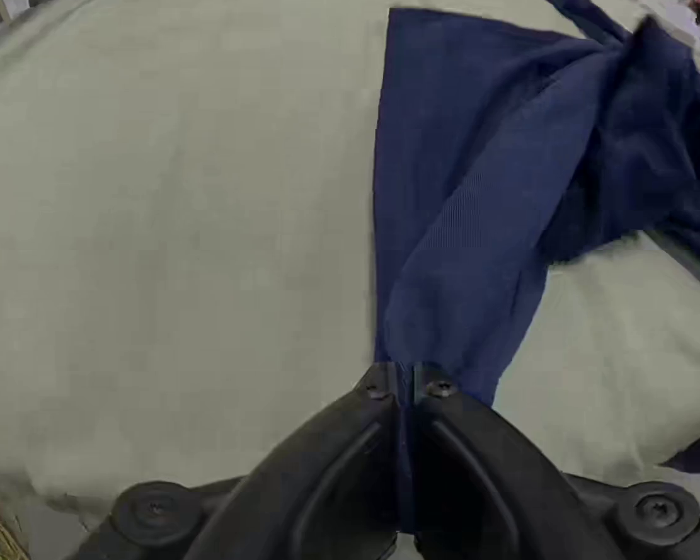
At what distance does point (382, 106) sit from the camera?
258mm

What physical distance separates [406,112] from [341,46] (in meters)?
0.151

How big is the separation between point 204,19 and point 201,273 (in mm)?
398

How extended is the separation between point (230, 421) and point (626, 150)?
31.4 cm

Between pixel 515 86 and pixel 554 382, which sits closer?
pixel 554 382

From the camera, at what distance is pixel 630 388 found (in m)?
0.168

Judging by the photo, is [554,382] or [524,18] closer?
[554,382]

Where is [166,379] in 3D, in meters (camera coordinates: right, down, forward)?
(-0.102, 0.058, 0.182)

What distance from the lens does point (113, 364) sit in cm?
18.5

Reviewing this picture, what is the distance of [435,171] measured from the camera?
0.221 metres

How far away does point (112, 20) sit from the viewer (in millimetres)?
430

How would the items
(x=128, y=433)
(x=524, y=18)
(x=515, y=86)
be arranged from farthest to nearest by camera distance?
1. (x=524, y=18)
2. (x=515, y=86)
3. (x=128, y=433)

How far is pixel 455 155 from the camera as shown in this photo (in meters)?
0.217

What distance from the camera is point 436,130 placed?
0.741ft

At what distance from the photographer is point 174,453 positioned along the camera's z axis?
6.49 inches

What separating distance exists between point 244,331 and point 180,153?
0.529ft

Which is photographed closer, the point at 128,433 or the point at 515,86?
the point at 128,433

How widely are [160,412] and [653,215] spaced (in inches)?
13.56

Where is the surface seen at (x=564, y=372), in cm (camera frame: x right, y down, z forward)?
(11.7, 5.8, 17.6)

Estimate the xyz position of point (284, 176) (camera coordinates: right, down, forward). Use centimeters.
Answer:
(-4.7, -7.0, 24.0)

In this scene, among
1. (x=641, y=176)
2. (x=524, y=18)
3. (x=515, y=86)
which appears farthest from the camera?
(x=524, y=18)

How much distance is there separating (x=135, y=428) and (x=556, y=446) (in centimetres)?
22.1

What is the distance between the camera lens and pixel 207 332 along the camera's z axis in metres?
0.194
